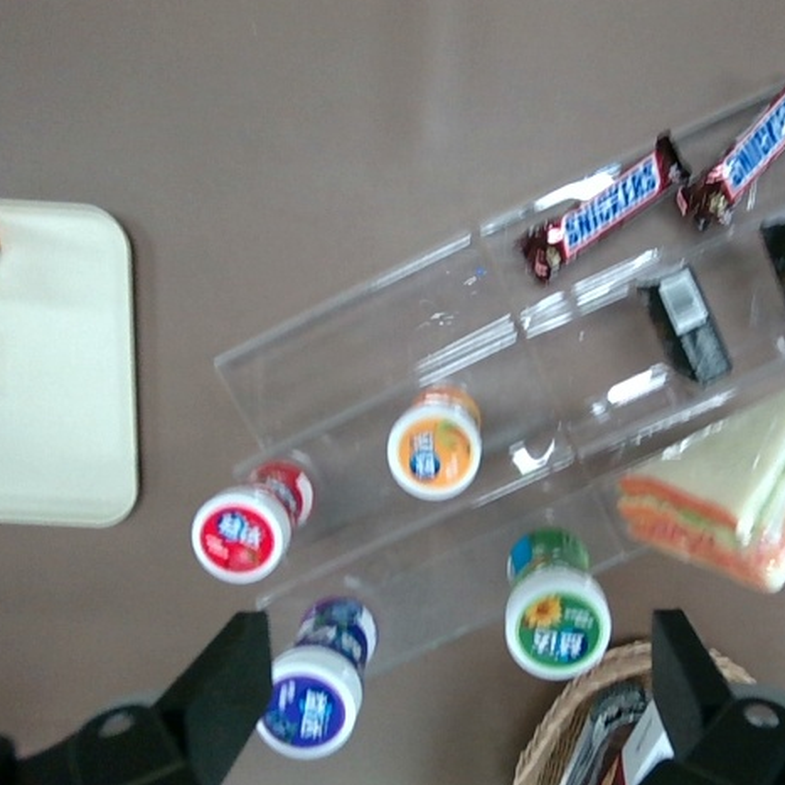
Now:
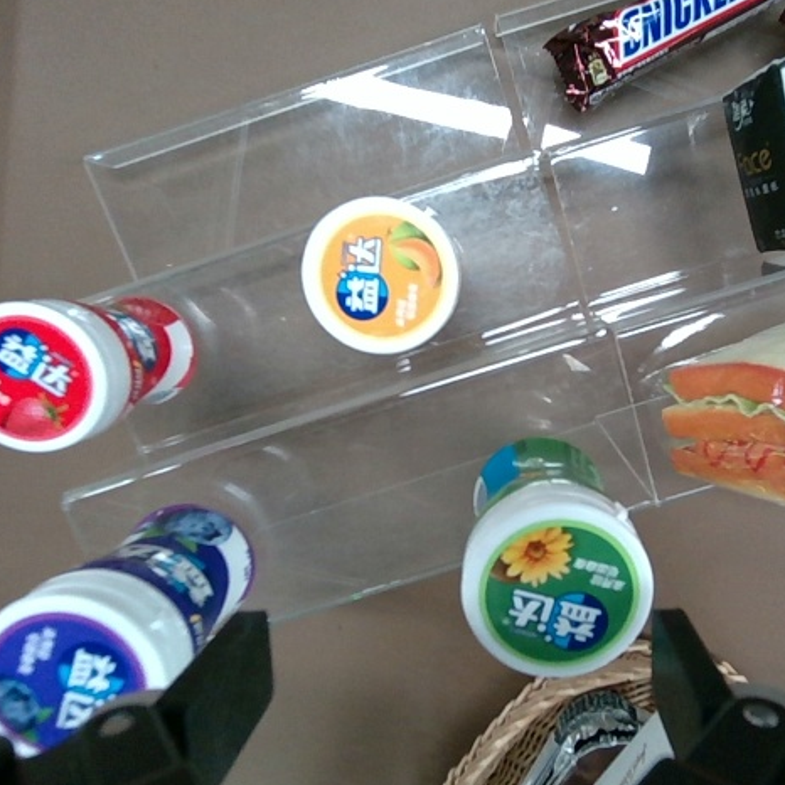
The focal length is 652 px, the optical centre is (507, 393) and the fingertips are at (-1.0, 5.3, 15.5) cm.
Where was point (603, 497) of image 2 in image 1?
[579, 571]
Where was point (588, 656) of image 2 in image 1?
[581, 662]
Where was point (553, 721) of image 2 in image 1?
[588, 707]
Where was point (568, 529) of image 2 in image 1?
[559, 594]
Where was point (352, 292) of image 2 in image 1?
[419, 464]
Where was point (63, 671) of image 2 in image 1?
[301, 703]
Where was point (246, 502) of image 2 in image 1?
[367, 590]
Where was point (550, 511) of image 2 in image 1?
[548, 585]
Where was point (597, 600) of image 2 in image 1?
[580, 630]
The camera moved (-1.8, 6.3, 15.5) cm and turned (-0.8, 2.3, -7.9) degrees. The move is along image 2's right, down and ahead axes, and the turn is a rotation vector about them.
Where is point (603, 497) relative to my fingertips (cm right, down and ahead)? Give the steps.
Match in image 1: (579, 571)
Lens distortion: small
Corrected for the turn = (579, 571) rotated by (0.8, -2.3, 7.9) degrees = (528, 567)
Parallax in x = 528 - 603 = -75 px
Pixels from centre = 528 - 507 = 21 px
Depth = (focal length · move right - pixels from centre · move ahead) / parallax = (652 · (-1.8) - 21 · 15.5) / (-75) = (-1173.6 - 325.5) / (-75) = -1499.1 / (-75) = 20.0 cm
Right of the camera = (x - centre x) · depth / focal length = (603 - 507) · 20.0 / 652 = 2.9 cm
Down from the camera = (y - centre y) · depth / focal length = (497 - 393) · 20.0 / 652 = 3.2 cm
From the fingertips = (right, down, depth) - fingertips = (2.9, 3.2, 20.0) - (-1.0, 5.3, 15.5) = (3.9, -2.1, 4.5) cm
Between the fingers? no
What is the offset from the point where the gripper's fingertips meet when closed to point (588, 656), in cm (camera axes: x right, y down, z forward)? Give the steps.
Match in image 1: (581, 662)
Lens distortion: small
Corrected for the turn = (581, 662) rotated by (0.8, -2.3, 7.9) degrees = (518, 656)
Parallax in x = 518 - 588 = -70 px
Pixels from centre = 518 - 507 = 11 px
Depth = (focal length · move right - pixels from centre · move ahead) / parallax = (652 · (-1.8) - 11 · 15.5) / (-70) = (-1173.6 - 170.5) / (-70) = -1344.1 / (-70) = 19.2 cm
Right of the camera = (x - centre x) · depth / focal length = (588 - 507) · 19.2 / 652 = 2.4 cm
Down from the camera = (y - centre y) · depth / focal length = (656 - 393) · 19.2 / 652 = 7.7 cm
From the fingertips = (right, down, depth) - fingertips = (2.4, 7.7, 19.2) - (-1.0, 5.3, 15.5) = (3.4, 2.4, 3.7) cm
Between the fingers? no
